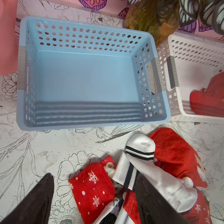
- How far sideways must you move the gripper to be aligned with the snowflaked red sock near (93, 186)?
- Left by 0.004 m
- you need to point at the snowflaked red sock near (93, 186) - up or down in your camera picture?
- Down
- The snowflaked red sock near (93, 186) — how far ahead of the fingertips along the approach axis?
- 0.098 m
